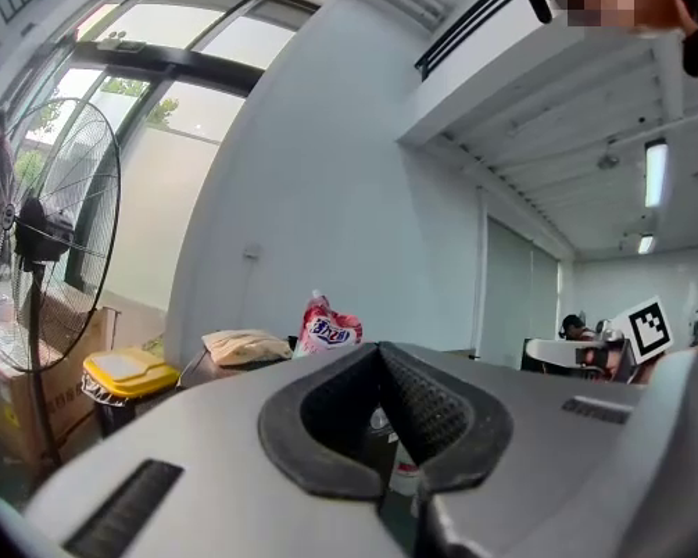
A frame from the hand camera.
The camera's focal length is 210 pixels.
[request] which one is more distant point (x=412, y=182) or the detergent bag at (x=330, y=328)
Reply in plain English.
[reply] Probably point (x=412, y=182).
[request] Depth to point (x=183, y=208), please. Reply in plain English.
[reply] Somewhere near 1.22 m.
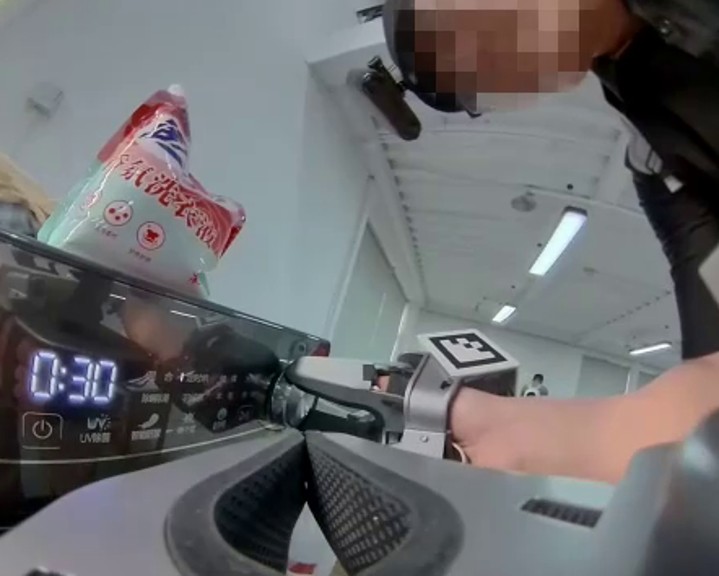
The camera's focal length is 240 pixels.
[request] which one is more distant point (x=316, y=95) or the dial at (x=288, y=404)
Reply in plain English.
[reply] Probably point (x=316, y=95).
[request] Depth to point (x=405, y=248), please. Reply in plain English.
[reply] Somewhere near 3.39 m.
